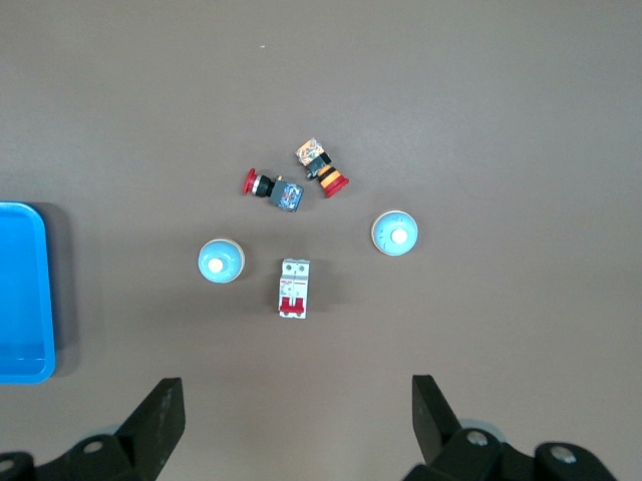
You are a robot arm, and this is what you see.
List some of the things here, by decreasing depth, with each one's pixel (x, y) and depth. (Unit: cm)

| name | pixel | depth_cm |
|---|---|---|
| blue plastic tray | [27, 352] | 57.5 |
| blue round cap | [221, 261] | 52.1 |
| blue round cap | [394, 232] | 51.7 |
| white circuit breaker | [294, 280] | 50.3 |

